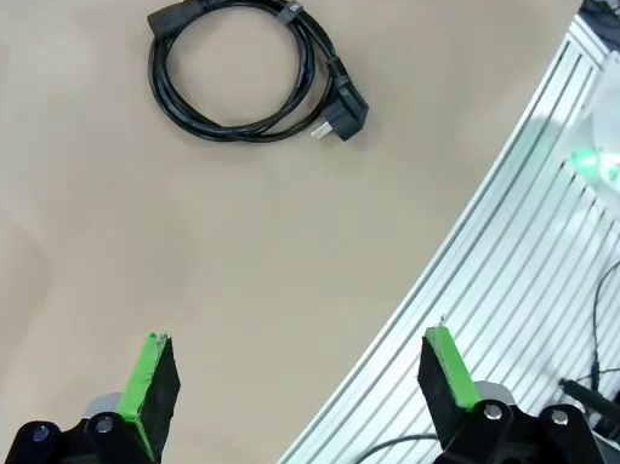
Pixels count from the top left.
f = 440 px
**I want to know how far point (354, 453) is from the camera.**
569 millimeters

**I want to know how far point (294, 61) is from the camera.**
365 millimeters

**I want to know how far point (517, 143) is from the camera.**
565 millimeters

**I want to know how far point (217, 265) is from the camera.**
371 millimeters

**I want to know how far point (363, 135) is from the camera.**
381 millimeters

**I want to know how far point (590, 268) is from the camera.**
607 millimeters

